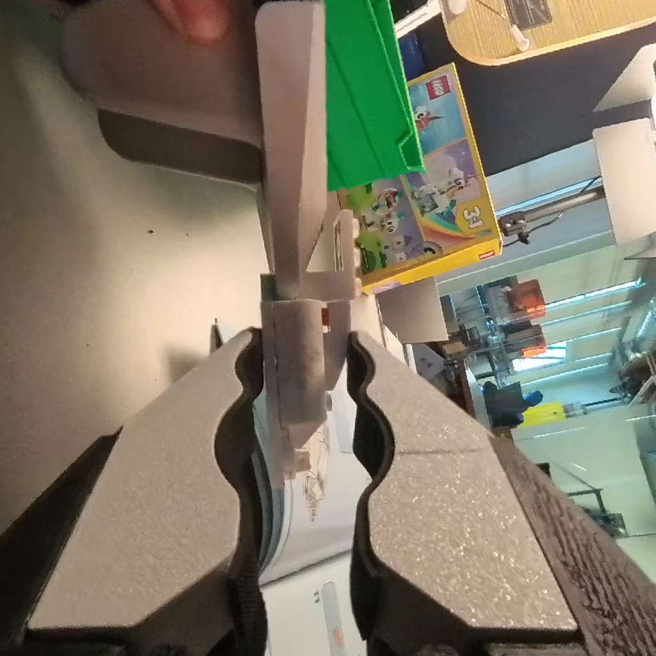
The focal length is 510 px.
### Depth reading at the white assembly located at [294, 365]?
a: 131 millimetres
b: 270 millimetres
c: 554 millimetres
a

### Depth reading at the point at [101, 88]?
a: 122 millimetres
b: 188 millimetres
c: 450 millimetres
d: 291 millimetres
a

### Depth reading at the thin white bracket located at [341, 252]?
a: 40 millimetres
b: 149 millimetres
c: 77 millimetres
b

